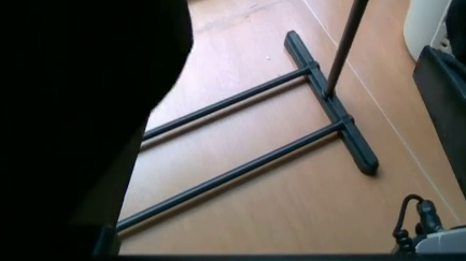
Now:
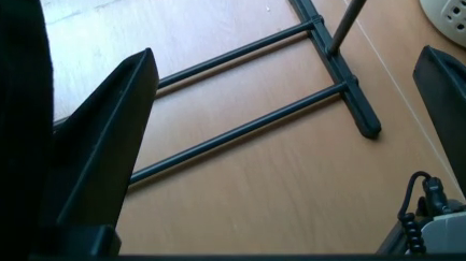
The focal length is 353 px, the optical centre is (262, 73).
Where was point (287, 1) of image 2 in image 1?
[286, 50]
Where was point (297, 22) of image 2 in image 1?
[295, 68]
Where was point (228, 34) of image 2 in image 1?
[232, 81]
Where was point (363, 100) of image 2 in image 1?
[359, 137]
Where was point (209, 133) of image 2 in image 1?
[214, 173]
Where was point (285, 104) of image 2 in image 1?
[286, 144]
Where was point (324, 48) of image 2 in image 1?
[321, 91]
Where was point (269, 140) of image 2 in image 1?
[272, 178]
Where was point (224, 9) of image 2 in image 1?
[228, 58]
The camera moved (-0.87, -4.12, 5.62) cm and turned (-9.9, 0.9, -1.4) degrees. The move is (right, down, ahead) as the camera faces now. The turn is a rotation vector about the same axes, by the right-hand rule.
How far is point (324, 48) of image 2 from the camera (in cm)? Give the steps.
Match in image 1: (321, 91)
Lens distortion: small
Without the rotation = (321, 91) rotated by (9.9, -0.9, 1.4) degrees = (316, 31)
Parallax in y = 31 − 48 = -17 px
Pixels from centre = 31 − 73 = -42 px
Depth = (focal length × move down − pixels from centre × move ahead) / parallax = (353 × (-4.12) − (-42) × 5.62) / (-17) = (-1454.36 − (-236.04)) / (-17) = -1218.32 / (-17) = 71.7 cm
